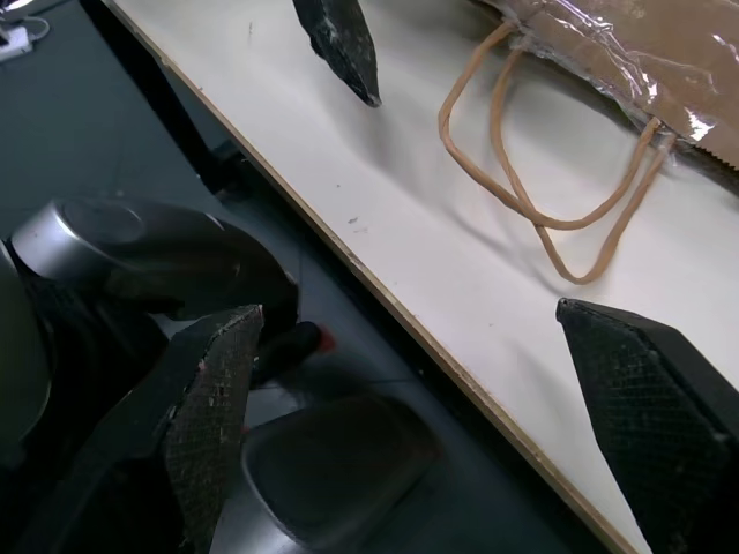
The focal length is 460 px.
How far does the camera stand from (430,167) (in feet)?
0.651

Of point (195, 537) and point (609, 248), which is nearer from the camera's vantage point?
point (195, 537)

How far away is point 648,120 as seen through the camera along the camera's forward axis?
187 mm

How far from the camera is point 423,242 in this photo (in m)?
0.184

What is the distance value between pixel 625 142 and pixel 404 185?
0.093m

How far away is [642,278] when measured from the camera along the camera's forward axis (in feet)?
0.537

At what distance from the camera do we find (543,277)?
170 mm

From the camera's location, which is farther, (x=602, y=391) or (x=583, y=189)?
(x=583, y=189)

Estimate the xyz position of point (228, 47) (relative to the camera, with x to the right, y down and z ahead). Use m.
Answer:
(-0.074, -0.126, 0.251)

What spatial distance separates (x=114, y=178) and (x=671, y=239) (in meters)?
0.995

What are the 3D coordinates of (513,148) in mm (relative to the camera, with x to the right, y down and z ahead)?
(64, -55, 195)

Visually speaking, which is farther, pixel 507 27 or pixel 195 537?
pixel 507 27

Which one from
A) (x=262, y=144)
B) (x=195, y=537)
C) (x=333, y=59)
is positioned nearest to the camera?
(x=195, y=537)

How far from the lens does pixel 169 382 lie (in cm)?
6.7

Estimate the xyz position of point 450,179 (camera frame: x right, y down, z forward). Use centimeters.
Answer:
(3.8, -4.1, 19.4)

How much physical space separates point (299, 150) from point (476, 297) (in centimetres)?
10.8

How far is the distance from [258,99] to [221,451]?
0.198 m

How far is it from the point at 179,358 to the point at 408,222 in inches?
5.16

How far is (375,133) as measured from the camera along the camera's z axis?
0.211 meters

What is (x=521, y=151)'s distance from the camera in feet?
0.634

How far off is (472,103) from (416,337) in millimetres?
110

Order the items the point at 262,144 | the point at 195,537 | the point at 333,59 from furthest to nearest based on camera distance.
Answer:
the point at 262,144, the point at 333,59, the point at 195,537

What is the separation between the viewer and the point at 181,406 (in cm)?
6.3
